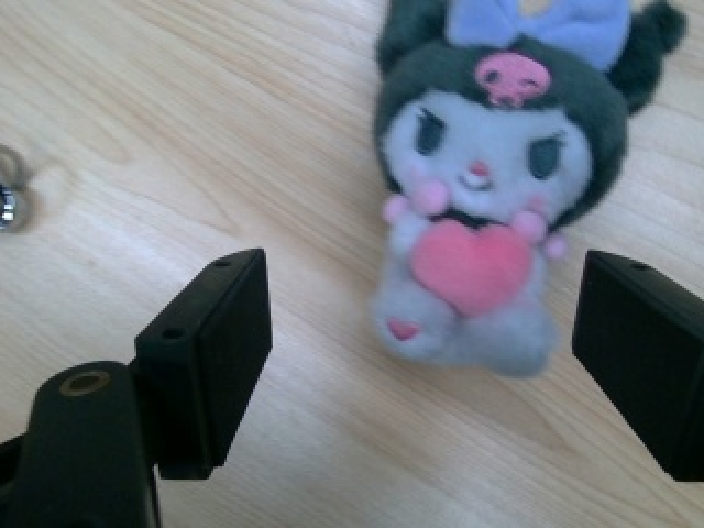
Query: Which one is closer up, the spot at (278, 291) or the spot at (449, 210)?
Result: The spot at (449, 210).
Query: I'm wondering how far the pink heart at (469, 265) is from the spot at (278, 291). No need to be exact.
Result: 81 mm.
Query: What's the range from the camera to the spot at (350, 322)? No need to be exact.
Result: 176 mm.
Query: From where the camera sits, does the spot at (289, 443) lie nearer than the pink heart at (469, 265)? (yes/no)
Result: No.
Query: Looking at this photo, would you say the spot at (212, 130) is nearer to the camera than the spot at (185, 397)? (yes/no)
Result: No.
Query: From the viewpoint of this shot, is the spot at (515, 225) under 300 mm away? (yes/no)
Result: Yes.
